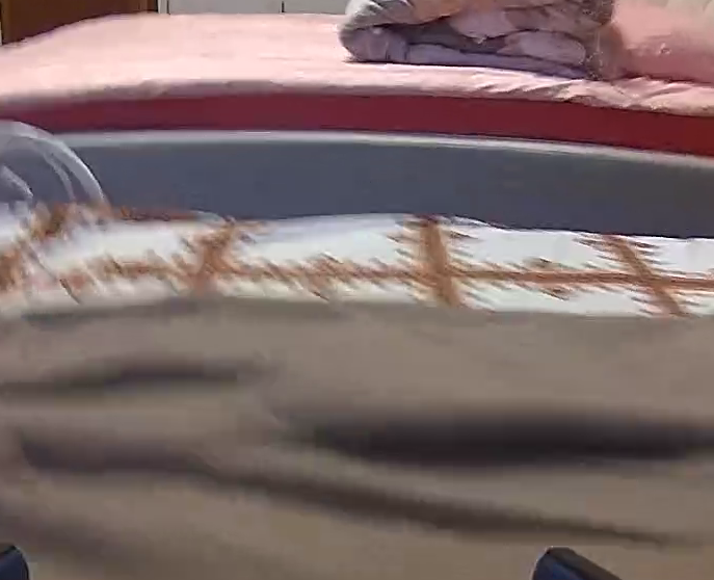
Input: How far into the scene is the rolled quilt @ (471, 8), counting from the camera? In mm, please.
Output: 1411
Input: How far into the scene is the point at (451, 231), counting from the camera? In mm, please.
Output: 779
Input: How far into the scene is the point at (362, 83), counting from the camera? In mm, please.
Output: 1304
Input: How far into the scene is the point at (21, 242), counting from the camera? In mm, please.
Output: 712
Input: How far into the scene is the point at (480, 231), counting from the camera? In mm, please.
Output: 781
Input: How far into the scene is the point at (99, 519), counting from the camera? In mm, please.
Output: 326
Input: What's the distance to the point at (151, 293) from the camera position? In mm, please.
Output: 608
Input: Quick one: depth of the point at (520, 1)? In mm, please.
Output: 1389
